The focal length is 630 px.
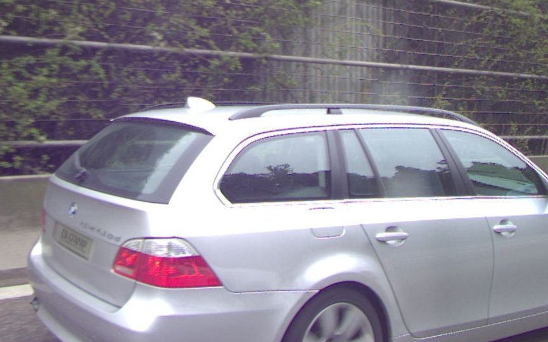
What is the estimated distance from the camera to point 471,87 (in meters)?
10.3

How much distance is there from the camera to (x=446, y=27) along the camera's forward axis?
10.1 metres

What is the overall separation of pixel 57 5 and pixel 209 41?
1750 mm

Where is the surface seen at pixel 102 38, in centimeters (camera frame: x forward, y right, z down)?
(636, -181, -133)

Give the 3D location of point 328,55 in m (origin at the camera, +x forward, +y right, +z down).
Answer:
(8.43, 0.70, -1.48)

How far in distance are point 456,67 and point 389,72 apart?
1.27m

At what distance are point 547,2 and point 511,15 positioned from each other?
160 cm

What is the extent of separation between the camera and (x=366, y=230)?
10.7ft

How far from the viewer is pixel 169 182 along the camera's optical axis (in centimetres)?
272

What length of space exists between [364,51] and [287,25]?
1551 millimetres

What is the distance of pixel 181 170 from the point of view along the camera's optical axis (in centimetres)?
271

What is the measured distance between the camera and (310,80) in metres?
8.75

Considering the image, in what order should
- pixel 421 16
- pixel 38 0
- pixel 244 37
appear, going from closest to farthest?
pixel 38 0 → pixel 244 37 → pixel 421 16

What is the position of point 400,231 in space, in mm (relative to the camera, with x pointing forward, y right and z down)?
(3456, 637, 294)

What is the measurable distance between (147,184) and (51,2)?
4296 millimetres

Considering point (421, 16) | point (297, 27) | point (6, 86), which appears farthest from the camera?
point (421, 16)

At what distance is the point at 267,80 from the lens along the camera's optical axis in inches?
323

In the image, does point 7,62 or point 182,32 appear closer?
point 7,62

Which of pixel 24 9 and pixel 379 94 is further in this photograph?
pixel 379 94

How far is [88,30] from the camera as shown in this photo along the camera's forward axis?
6239 millimetres

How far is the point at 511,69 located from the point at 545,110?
4.32 feet

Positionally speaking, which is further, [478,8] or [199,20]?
[478,8]

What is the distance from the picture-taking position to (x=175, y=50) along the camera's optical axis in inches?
279
